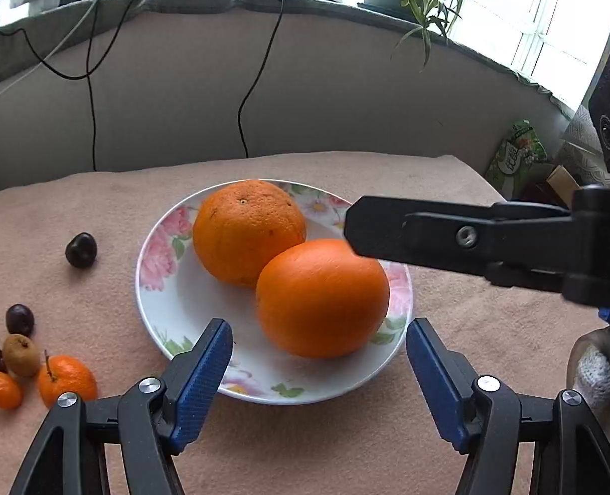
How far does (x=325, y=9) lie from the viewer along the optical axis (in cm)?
35.1

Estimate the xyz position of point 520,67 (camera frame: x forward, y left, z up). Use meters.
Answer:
(1.374, -1.380, 1.171)

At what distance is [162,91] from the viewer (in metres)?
0.355

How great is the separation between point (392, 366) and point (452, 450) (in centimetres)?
7.1

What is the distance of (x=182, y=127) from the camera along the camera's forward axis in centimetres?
40.5

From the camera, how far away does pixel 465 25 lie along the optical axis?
3.771ft

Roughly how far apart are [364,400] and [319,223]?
0.140m

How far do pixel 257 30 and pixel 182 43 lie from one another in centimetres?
10.4

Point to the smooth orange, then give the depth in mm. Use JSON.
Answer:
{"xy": [322, 298], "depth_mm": 141}

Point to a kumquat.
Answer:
(2, 391)

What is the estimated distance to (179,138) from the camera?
1.361 feet

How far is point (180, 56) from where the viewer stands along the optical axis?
0.332 metres

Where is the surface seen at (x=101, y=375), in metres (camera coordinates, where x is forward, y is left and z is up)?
(0.146, 0.125, -0.078)

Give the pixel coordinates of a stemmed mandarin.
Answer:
(68, 381)

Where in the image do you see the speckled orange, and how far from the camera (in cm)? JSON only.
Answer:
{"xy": [249, 230], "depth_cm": 17.3}

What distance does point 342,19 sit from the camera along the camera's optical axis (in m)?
0.369

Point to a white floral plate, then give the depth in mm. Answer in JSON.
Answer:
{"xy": [153, 304], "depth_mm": 159}

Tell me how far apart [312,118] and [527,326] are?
42.9cm

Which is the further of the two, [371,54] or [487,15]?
[487,15]

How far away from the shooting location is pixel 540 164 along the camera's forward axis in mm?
623

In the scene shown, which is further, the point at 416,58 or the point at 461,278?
the point at 416,58
